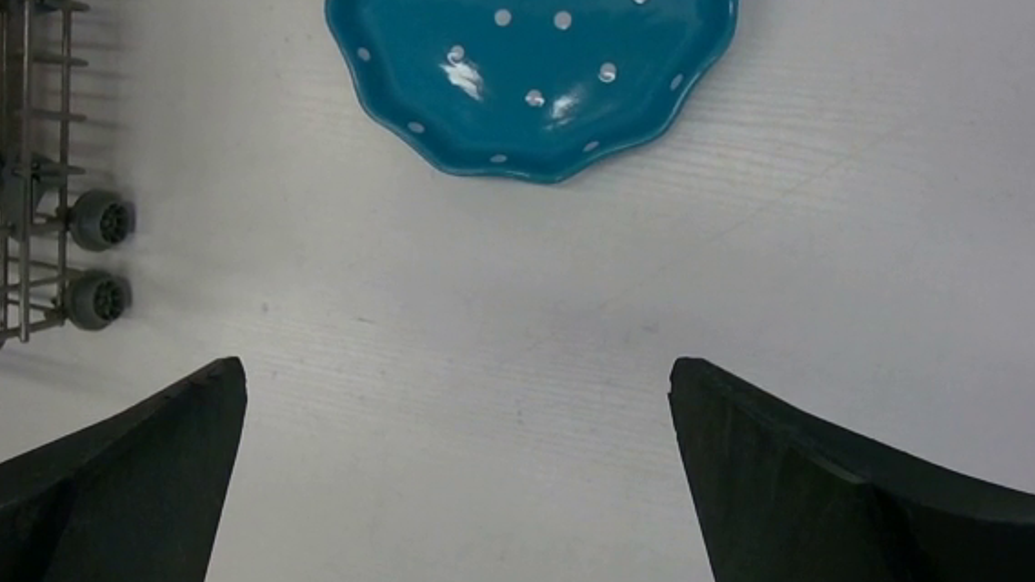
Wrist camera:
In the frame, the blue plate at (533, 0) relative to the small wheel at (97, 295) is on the right.
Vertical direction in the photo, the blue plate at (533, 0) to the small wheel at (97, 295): down.
